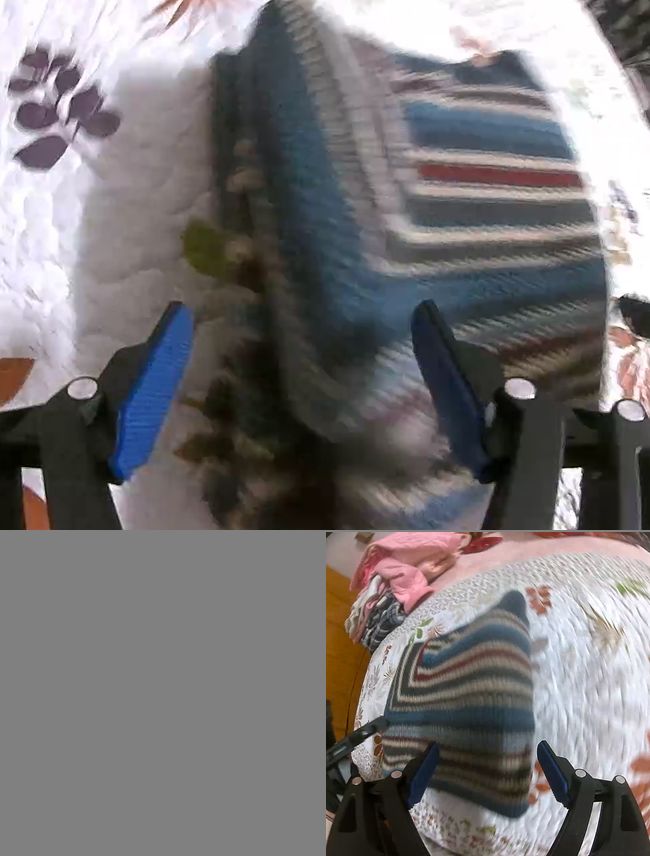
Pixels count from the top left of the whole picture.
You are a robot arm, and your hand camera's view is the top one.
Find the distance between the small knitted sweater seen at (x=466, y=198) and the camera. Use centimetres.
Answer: 19.6 cm.
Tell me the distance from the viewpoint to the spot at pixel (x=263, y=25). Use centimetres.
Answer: 16.2 cm.
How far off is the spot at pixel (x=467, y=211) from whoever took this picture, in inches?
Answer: 7.6 in.
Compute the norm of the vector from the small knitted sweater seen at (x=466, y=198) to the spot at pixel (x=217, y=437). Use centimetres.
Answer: 16.6 cm.
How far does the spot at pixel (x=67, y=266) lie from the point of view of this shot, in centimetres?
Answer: 16.5 cm.
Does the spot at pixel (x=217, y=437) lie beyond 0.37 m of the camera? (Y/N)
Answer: N.
